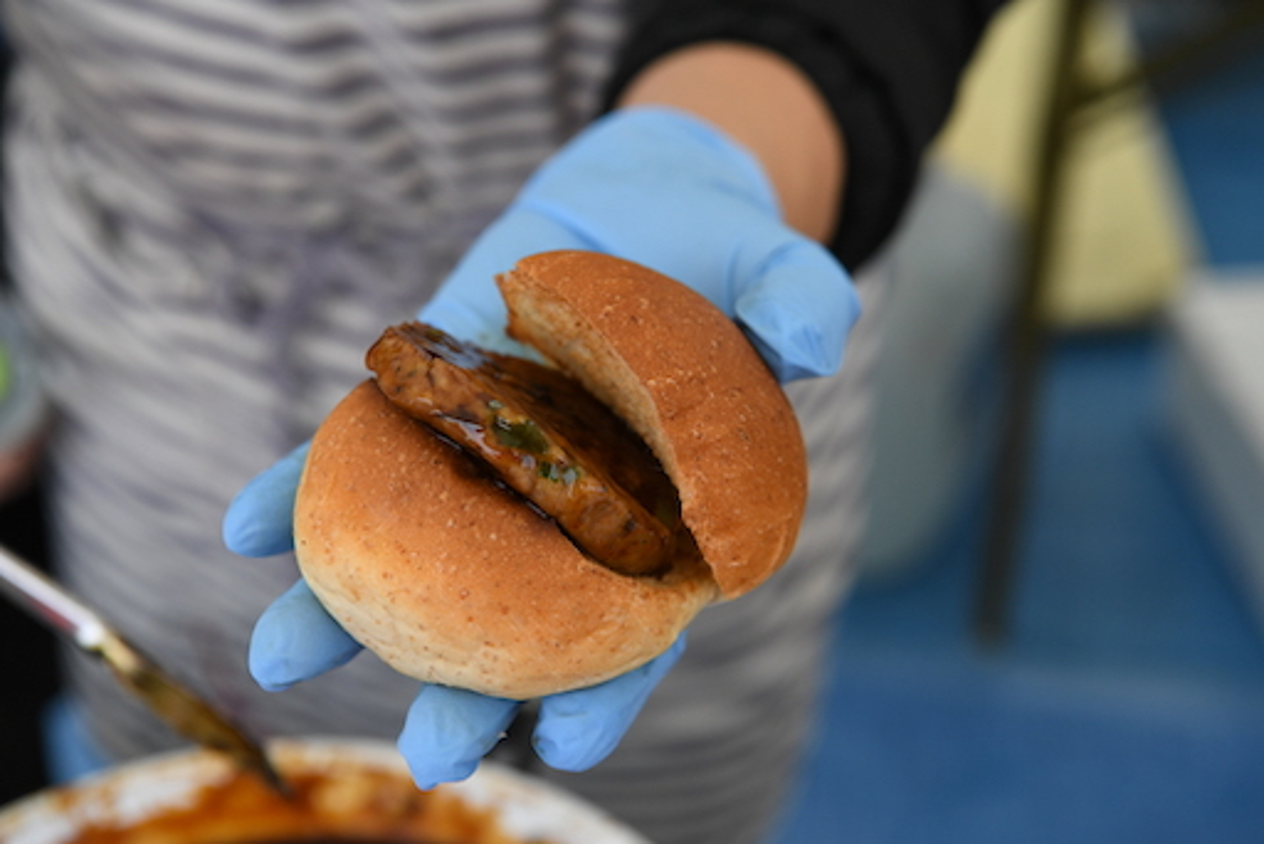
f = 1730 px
| the blue latex glove near (640, 223) depth estimate | 44.5 cm |
| Euclidean the browned patty near (536, 440)–the bun near (512, 558) | 2.6 cm |
| depth to the bun near (512, 558) | 37.2 cm |
| the browned patty near (536, 440) camera distance | 36.8 cm |
